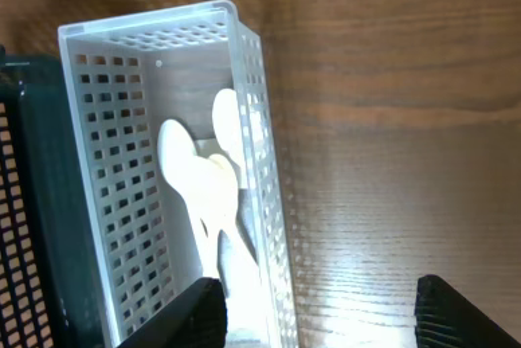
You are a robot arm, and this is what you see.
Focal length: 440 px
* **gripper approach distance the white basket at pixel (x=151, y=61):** 29.1 centimetres
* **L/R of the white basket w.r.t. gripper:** left
